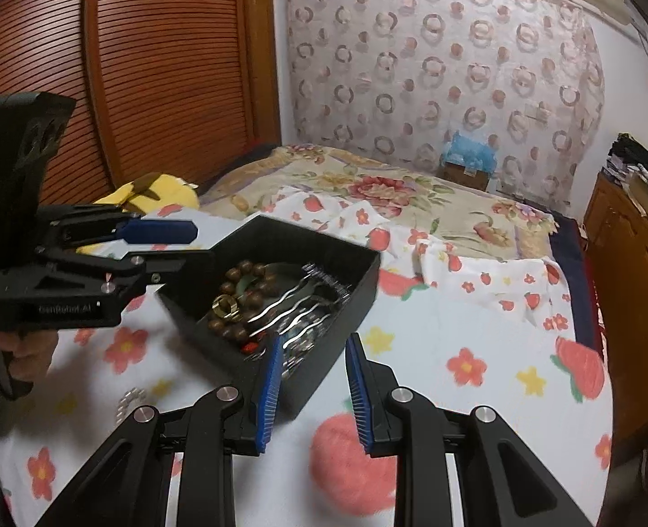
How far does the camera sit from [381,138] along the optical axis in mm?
1885

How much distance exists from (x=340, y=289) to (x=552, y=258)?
0.925 m

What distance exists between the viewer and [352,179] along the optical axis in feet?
3.836

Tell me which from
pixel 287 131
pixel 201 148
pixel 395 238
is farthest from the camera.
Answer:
pixel 287 131

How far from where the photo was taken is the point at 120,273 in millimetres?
104

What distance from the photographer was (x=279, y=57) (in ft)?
5.777

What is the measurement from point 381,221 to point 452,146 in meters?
1.240

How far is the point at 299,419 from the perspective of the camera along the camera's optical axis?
0.546ft

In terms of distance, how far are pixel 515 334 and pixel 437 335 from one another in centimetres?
8.2

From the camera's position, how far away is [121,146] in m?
0.677

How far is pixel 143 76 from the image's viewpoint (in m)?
0.633

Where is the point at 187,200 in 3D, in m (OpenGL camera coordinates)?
(-0.370, 0.174, -0.680)

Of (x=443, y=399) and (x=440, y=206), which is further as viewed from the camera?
(x=440, y=206)

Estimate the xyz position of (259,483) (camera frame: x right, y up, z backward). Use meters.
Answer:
(-0.039, -0.137, -0.129)

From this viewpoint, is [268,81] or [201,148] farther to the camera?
[268,81]

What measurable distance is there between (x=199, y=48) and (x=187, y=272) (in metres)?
1.140

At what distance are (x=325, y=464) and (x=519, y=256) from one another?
2.937 feet

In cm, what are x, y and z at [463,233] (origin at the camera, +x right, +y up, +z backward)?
(47.3, 10.3, -85.5)

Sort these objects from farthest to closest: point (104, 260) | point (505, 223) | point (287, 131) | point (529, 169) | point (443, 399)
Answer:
point (287, 131), point (529, 169), point (505, 223), point (443, 399), point (104, 260)

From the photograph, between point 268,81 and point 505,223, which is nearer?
point 505,223

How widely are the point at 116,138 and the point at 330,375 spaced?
953 mm

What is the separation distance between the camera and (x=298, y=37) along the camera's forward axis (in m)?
1.619

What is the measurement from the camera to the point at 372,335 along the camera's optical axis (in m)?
0.219
